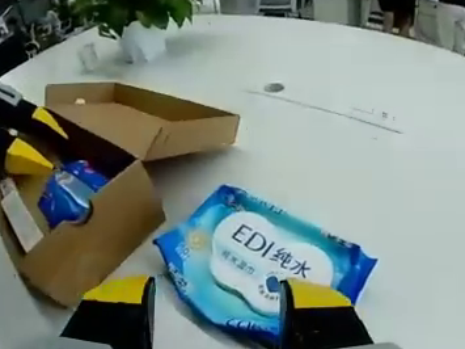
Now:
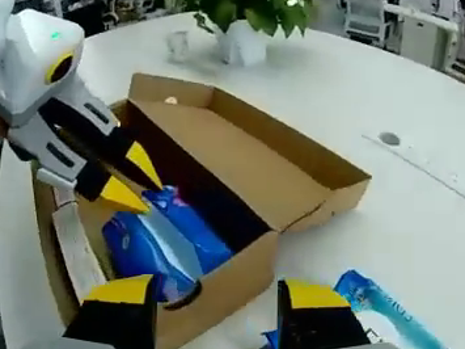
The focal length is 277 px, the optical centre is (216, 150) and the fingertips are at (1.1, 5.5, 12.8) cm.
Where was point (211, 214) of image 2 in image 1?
[109, 169]
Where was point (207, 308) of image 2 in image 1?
[108, 226]
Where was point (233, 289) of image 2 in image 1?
[123, 209]
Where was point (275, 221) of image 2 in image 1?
[139, 152]
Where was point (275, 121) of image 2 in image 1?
[156, 94]
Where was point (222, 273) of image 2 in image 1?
[104, 193]
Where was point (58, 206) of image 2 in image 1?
[4, 195]
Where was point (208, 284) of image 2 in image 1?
[97, 203]
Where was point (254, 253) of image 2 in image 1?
[127, 176]
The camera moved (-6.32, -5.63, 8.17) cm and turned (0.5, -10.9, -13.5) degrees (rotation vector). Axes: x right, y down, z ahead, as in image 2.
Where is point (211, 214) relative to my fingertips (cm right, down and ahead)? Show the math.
In image 1: (109, 169)
Lens distortion: small
Corrected for the turn = (109, 169) rotated by (-0.5, 10.9, 13.5) degrees = (164, 152)
Shift in y = 152 - 214 = -62 px
Pixels from centre = 152 - 150 = 2 px
Depth = (focal length * move down - pixels from centre * move ahead) / shift = (277 * (-5.63) - 2 * 8.17) / (-62) = (-1559.51 - 16.34) / (-62) = -1575.85 / (-62) = 25.4 cm
Right of the camera = (x - centre x) * depth / focal length = (211 - 216) * 25.4 / 277 = -0.5 cm
Down from the camera = (y - centre y) * depth / focal length = (214 - 150) * 25.4 / 277 = 5.9 cm
From the fingertips = (right, down, depth) - fingertips = (-0.5, 5.9, 25.4) - (1.1, 5.5, 12.8) = (-1.6, 0.4, 12.6) cm
Is that point where the fingertips would close? no
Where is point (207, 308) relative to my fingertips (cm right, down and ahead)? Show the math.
In image 1: (108, 226)
Lens distortion: too large to triangulate
Depth by eye ≈ 17.3 cm
Right of the camera ≈ -0.6 cm
Down from the camera ≈ 11.2 cm
From the fingertips = (right, down, depth) - fingertips = (-0.6, 11.2, 17.3) - (1.1, 5.5, 12.8) = (-1.7, 5.7, 4.5) cm
Is that point where the fingertips would close? no
